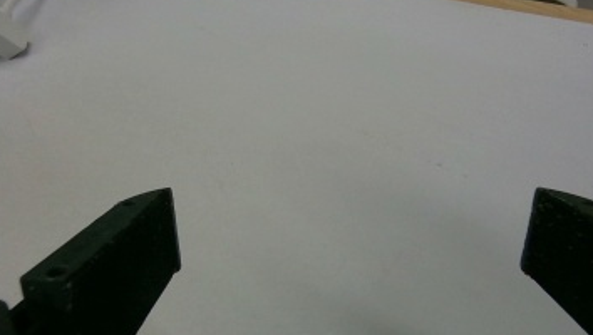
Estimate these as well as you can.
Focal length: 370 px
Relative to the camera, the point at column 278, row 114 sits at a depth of 23.5 centimeters.
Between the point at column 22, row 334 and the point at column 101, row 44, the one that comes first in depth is the point at column 22, row 334.
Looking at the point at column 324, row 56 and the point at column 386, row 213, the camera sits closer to the point at column 386, row 213.
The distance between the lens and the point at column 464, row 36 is 29.7 centimeters.
